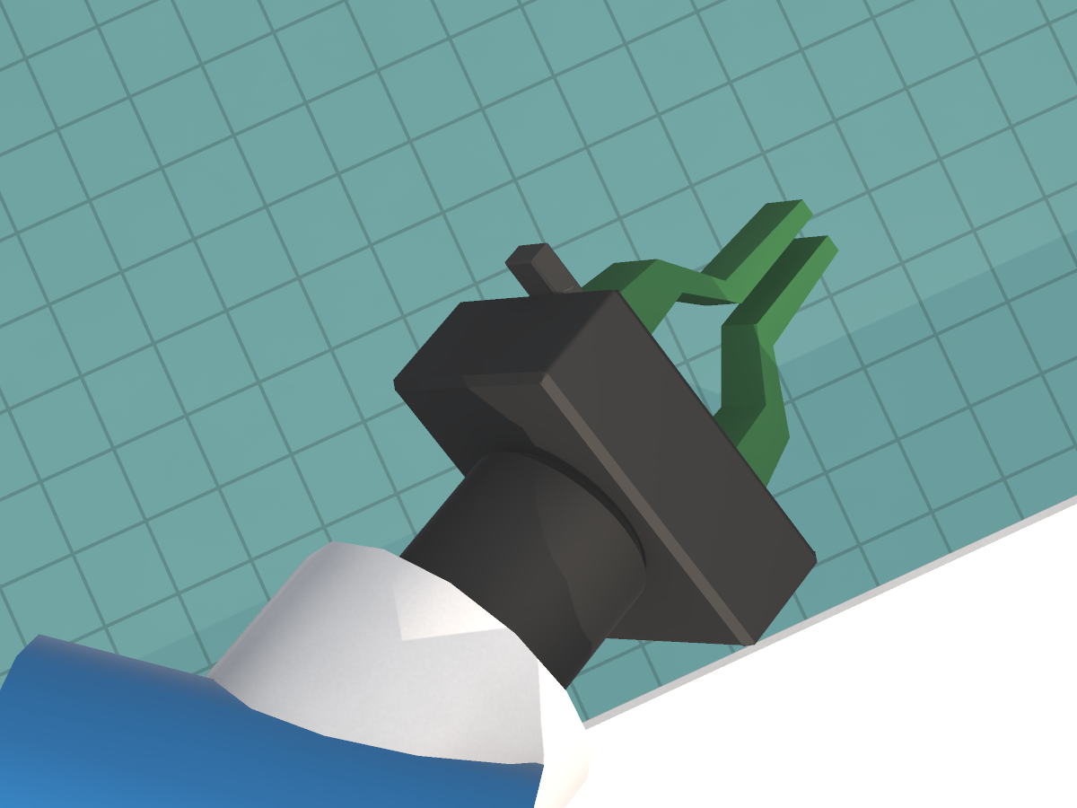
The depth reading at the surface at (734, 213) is 157cm.
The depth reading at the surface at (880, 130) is 157cm.
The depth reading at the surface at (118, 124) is 157cm.
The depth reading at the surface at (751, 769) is 86cm.
